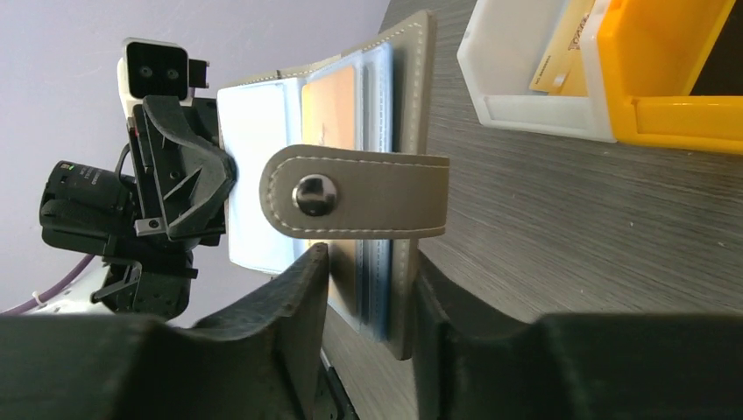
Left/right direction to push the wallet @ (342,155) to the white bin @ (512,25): right.
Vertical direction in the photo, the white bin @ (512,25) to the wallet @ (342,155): down.
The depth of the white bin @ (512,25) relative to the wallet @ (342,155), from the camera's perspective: farther.
